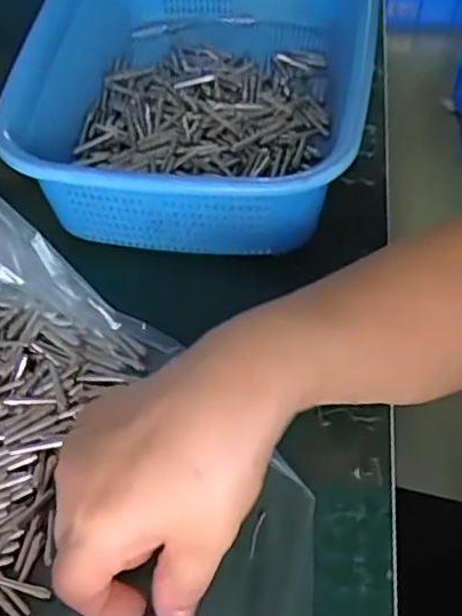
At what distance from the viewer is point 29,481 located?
338 mm

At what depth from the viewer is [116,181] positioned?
38.2 centimetres

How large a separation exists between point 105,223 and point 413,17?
2085 mm

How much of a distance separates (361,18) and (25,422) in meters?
0.40

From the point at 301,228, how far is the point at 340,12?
0.835 feet

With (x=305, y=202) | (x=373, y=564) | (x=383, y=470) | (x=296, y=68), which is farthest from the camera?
(x=296, y=68)

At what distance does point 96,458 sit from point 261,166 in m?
0.28

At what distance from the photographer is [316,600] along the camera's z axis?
29.9 cm

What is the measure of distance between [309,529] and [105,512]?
0.11m

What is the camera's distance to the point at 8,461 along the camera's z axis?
1.127 feet

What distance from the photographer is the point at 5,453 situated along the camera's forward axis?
1.133 ft

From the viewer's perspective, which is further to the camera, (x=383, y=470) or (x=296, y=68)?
(x=296, y=68)

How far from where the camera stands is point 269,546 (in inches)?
12.43

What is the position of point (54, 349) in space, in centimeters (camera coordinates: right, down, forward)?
(-9.9, 2.5, 39.0)

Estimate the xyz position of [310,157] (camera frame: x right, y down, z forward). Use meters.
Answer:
(0.053, -0.096, 0.487)

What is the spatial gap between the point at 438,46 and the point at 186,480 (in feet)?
7.86

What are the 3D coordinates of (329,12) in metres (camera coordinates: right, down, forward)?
(0.077, -0.221, 0.586)

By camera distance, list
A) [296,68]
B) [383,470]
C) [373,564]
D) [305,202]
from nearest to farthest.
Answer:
[373,564] → [383,470] → [305,202] → [296,68]

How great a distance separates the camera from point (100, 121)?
53.5 centimetres

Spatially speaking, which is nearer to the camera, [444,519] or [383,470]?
[383,470]

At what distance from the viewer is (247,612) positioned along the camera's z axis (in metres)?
0.30

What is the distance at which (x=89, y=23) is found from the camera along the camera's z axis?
574 mm
